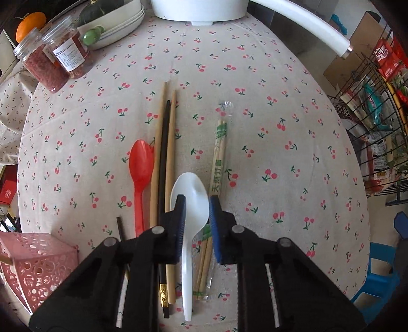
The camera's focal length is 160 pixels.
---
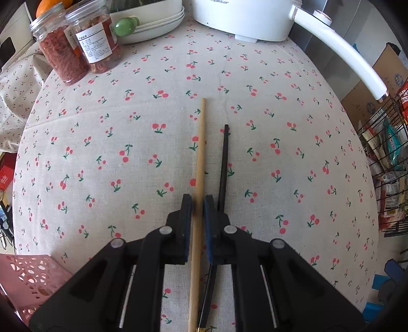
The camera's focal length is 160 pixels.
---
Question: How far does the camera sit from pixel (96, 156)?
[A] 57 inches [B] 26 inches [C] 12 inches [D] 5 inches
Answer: D

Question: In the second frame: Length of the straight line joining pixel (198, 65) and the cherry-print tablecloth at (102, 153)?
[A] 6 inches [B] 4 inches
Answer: A

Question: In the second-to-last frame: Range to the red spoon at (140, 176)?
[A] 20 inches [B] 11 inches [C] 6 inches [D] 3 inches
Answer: C

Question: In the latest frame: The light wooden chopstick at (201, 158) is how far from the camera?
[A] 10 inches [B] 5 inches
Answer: B

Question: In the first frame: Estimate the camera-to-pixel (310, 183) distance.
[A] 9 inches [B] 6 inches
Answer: B

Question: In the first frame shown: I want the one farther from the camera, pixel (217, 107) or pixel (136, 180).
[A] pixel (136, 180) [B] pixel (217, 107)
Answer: B

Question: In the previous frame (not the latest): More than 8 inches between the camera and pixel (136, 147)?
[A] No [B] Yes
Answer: A

